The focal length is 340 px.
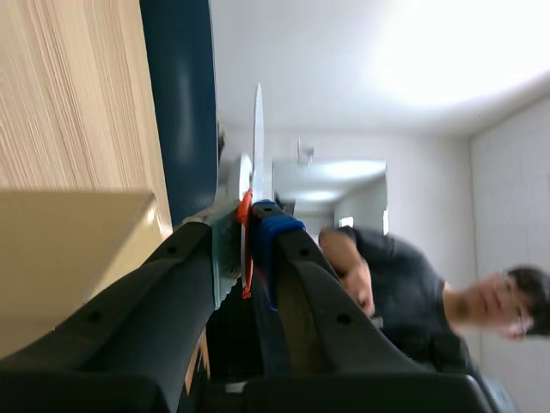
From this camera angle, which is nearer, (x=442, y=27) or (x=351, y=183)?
(x=442, y=27)

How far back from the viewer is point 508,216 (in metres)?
2.23

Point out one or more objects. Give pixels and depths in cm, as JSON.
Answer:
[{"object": "person", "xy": [404, 292], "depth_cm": 98.3}]

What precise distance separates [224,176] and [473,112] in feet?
5.89

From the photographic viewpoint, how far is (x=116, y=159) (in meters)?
0.37

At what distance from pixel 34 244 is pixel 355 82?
6.502 feet

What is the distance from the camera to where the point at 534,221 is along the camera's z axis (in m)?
2.02

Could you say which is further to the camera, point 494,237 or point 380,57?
point 494,237

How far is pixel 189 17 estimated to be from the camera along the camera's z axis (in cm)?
50.3

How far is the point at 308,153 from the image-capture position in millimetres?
2670

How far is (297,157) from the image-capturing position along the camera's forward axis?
2.67 m

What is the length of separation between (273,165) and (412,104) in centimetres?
111.9

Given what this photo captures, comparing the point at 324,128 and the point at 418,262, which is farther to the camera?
the point at 324,128

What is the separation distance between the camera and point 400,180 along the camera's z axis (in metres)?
2.63

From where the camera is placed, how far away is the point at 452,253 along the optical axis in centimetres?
254.7

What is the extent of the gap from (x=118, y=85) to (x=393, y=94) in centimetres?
195.8

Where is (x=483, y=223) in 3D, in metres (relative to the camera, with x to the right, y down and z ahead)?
(1.504, 0.140, 2.466)

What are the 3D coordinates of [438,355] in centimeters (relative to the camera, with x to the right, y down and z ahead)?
(43.1, 41.1, 90.4)
